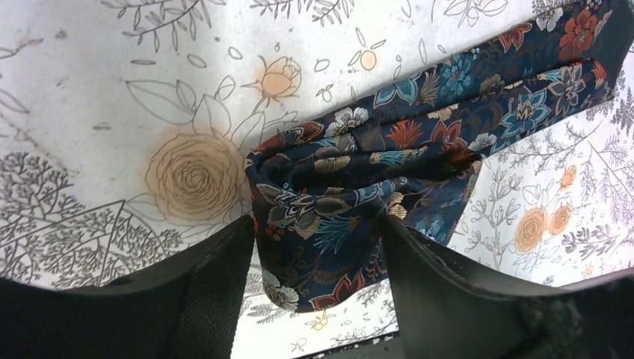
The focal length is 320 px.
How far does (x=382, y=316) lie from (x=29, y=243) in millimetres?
186

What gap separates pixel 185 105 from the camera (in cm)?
12.8

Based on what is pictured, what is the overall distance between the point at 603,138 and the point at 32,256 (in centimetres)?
39.0

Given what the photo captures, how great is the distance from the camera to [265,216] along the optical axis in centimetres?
12.8

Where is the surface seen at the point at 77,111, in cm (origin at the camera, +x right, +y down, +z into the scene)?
(-8.6, -2.5, 11.4)

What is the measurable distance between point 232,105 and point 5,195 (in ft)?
0.278

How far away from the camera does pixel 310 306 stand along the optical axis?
0.145 metres

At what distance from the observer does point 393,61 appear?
165 mm

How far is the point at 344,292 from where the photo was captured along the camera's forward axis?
0.150 metres

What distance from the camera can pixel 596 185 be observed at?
0.956ft

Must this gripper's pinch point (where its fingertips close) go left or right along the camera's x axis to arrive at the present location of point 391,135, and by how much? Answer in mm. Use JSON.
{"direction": "right", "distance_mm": 37}

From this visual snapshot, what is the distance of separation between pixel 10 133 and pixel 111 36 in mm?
47

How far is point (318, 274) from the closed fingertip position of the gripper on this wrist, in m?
0.023

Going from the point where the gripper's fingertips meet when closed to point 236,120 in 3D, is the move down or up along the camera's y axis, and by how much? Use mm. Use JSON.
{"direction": "up", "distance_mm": 45}

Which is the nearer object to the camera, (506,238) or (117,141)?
(117,141)

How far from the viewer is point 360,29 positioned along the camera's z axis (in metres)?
0.153

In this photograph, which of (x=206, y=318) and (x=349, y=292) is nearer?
(x=206, y=318)

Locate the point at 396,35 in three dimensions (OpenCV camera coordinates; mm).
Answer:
(39, -74, 162)

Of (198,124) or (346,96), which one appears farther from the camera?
(346,96)

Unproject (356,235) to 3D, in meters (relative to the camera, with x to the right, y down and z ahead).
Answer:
(0.016, 0.023, 0.140)

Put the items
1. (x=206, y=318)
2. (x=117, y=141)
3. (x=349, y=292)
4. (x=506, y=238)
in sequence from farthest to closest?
1. (x=506, y=238)
2. (x=349, y=292)
3. (x=117, y=141)
4. (x=206, y=318)

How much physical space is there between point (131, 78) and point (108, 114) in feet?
0.052

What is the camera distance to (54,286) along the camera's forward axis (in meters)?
0.124

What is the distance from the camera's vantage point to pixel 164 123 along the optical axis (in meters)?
0.127

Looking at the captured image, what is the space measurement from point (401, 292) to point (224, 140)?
3.68 inches

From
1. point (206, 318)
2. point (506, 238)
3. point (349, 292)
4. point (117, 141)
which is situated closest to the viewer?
point (206, 318)

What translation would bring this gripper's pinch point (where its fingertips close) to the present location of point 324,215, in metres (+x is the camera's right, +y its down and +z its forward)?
(0.002, -0.005, -0.019)
